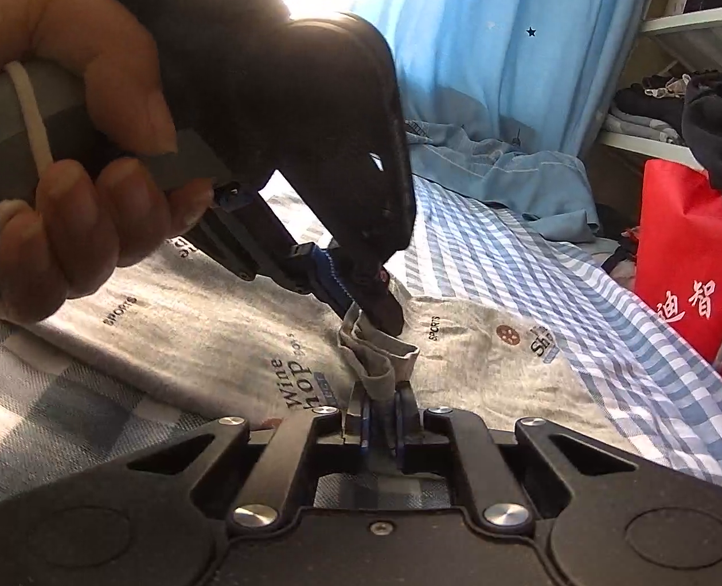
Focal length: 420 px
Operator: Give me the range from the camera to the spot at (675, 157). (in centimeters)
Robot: Approximately 83.2 centimeters.
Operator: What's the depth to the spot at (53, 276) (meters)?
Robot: Approximately 0.084 meters.
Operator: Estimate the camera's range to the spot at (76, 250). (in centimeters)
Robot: Approximately 8.6 centimeters.
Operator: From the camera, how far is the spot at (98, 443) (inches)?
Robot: Approximately 4.4 inches.
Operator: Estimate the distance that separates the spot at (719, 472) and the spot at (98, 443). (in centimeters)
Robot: Approximately 39.0 centimeters.
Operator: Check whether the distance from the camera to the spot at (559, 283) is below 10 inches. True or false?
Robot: False.
